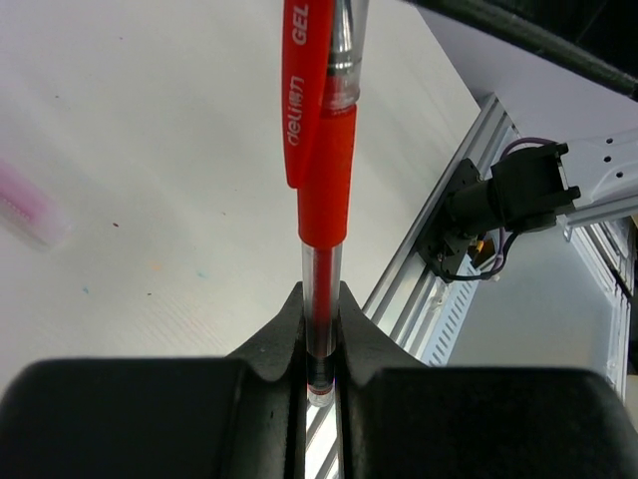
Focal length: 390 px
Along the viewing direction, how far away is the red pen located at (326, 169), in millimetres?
approximately 71 millimeters

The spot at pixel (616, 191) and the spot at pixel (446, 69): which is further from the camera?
the spot at pixel (446, 69)

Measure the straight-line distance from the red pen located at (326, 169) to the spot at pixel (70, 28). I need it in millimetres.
approximately 318 millimeters

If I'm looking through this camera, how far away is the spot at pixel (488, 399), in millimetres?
approximately 33 millimeters

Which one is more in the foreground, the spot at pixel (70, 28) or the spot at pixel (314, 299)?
the spot at pixel (314, 299)

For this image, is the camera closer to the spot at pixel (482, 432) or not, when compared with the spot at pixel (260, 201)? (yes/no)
yes

